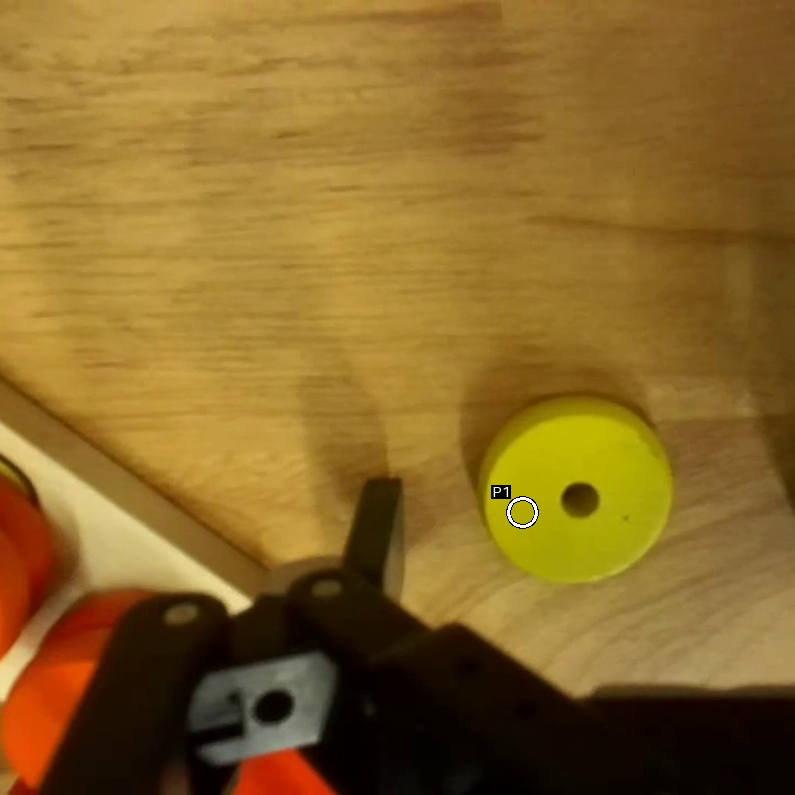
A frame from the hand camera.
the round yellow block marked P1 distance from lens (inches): 6.0
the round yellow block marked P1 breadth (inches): 1.4
